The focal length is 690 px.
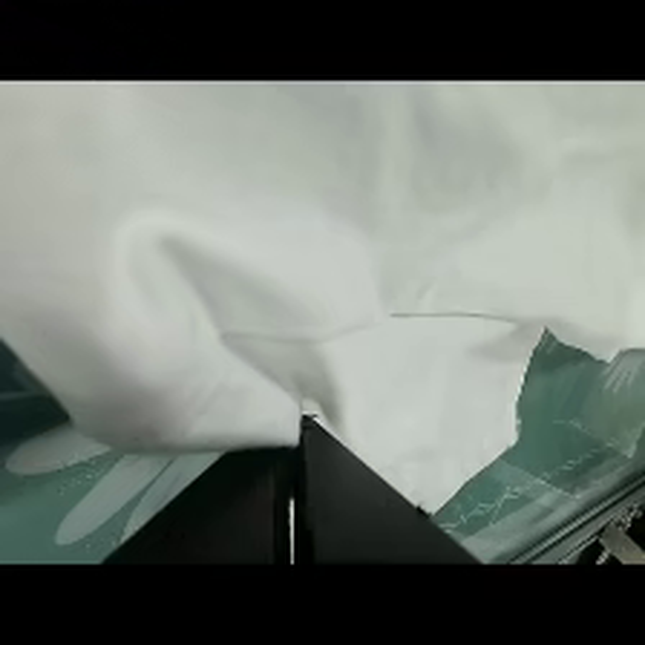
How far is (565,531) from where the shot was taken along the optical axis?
490 mm

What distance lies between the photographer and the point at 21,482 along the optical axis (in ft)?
0.473

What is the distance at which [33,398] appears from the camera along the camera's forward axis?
136 mm

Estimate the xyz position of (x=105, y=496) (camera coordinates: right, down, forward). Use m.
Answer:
(-0.046, 0.038, 0.162)

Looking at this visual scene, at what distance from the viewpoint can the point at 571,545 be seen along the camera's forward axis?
1.722 ft

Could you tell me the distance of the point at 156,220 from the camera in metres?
0.136

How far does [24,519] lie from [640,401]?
41.2 cm

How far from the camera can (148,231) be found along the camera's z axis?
0.445 feet

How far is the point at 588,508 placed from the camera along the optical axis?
505 millimetres

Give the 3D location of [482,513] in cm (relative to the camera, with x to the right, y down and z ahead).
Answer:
(9.4, 9.3, 35.8)

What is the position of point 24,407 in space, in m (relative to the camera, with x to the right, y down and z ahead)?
(-0.054, 0.014, 0.135)

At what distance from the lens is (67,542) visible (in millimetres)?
162

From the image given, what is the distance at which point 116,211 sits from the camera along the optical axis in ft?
0.424
